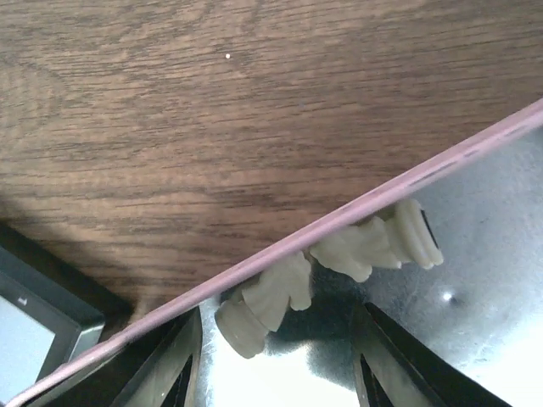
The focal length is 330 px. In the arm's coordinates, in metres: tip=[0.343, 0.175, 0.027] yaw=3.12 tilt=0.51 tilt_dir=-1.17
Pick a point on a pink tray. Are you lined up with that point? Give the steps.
Pink tray: pixel (524, 120)
Where the gripper would land: (275, 322)
Offset right in the image ~ 0.067 m
Offset up in the image ~ 0.056 m
Image right, in the arm's axes = (cos(yaw), sin(yaw)) = (cos(3.12), sin(3.12)) = (-1.000, 0.022)
Image up, in the arm's axes = (-sin(yaw), cos(yaw)) = (-0.022, -1.000)
Move = offset right * image right + offset up * image up = 0.067 * (-1.000, 0.022) + 0.056 * (-0.022, -1.000) = (-0.068, -0.055) m
Goal = tip + move = (0.343, 0.175) + (-0.068, -0.055) = (0.275, 0.120) m
Distance to move = sqrt((-0.068)**2 + (-0.055)**2) = 0.087 m
Lined up (within 0.02 m)? 0.087 >= 0.02, so no
